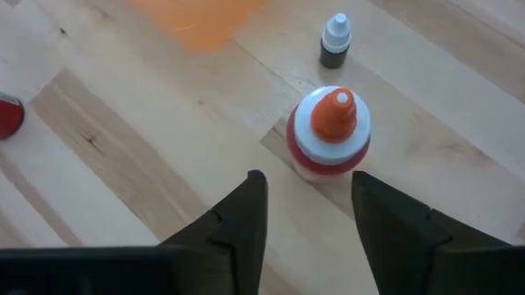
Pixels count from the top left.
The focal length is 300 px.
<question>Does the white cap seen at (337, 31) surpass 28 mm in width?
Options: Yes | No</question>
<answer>No</answer>
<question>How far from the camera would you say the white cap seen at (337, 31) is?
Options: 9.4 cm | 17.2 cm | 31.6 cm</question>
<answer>17.2 cm</answer>
